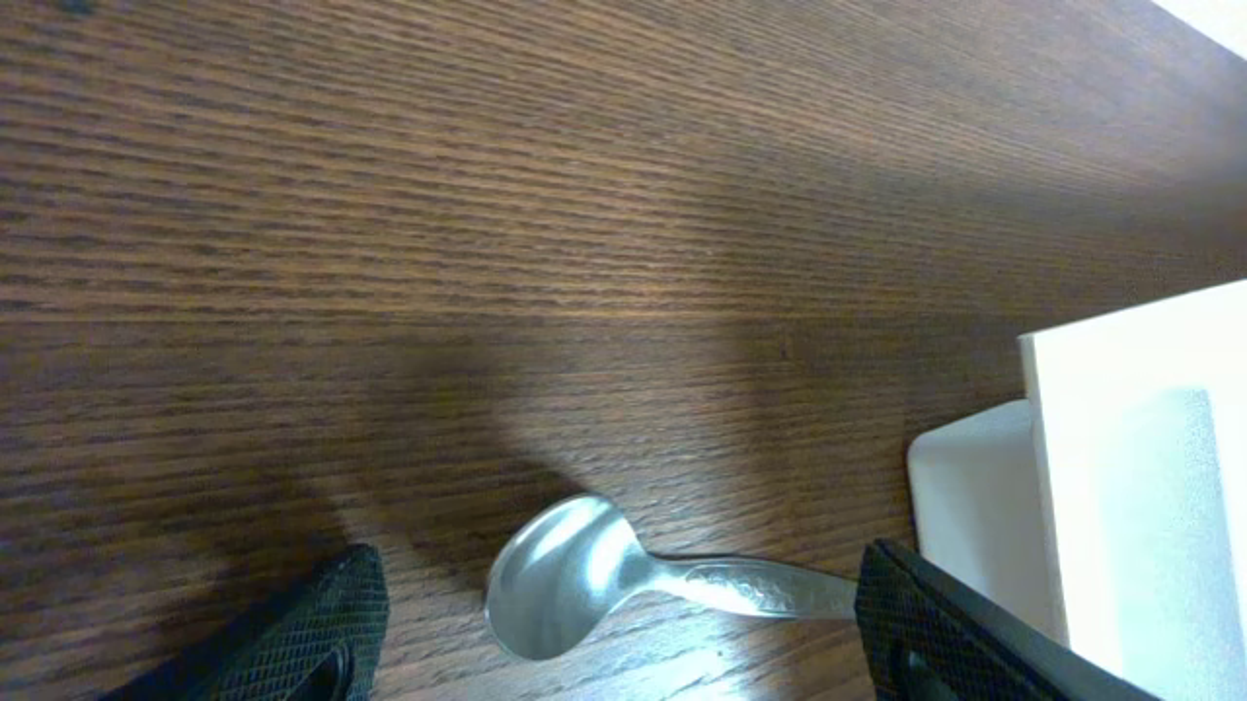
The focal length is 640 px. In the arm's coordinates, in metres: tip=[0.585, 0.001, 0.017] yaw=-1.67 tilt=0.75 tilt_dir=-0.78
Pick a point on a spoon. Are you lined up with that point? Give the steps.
Spoon: at (573, 563)
Spot straight below the gripper: (559, 550)
Gap right in the picture ≈ 0.002 m
Gap up in the picture ≈ -0.003 m
Picture right, in the arm's axes = (cos(yaw), sin(yaw)) = (cos(-1.67), sin(-1.67)) = (-0.099, -0.995)
Picture up, in the arm's axes = (-sin(yaw), cos(yaw)) = (0.995, -0.099)
Move = gap right × picture right + gap up × picture up = 0.002 × (-0.099, -0.995) + (-0.003) × (0.995, -0.099) = (-0.003, -0.002) m
Goal = tip + move = (0.585, 0.001) + (-0.003, -0.002) = (0.582, -0.001) m
Length of the move = √((-0.003)² + (-0.002)²) = 0.004 m
Lined up (within 0.02 m)? 0.004 < 0.02, so yes
